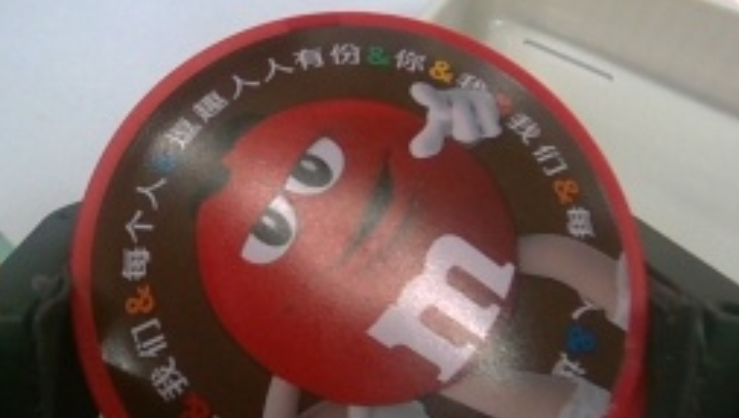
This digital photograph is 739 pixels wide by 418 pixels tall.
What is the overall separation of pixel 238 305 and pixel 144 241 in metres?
0.014

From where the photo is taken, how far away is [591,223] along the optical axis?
8.1cm

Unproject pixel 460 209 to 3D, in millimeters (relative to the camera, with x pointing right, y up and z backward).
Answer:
(11, 0, -80)

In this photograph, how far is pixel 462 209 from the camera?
8.0 centimetres

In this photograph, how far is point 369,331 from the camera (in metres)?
0.074

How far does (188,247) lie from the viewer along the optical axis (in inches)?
2.92

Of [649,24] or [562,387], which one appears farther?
[649,24]

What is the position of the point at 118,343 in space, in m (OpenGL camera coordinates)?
(-0.029, -0.016, -0.070)

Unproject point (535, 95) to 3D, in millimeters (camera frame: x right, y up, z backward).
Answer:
(21, 15, -86)

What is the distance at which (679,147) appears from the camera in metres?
0.237

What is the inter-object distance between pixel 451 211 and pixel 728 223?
17.9cm

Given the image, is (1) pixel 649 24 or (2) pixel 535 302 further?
(1) pixel 649 24

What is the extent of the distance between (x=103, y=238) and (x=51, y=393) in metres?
0.019

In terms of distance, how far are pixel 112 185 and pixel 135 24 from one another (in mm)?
216

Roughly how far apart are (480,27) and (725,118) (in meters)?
0.091

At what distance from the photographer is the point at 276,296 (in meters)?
0.074

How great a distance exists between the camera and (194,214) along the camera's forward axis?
0.075 m

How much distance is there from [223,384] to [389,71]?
0.045 metres

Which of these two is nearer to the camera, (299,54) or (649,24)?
(299,54)

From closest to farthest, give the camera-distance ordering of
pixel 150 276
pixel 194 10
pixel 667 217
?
pixel 150 276, pixel 667 217, pixel 194 10

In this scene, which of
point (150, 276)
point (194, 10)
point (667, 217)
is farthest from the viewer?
point (194, 10)

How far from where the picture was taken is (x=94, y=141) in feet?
0.777

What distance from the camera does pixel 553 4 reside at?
0.248 meters
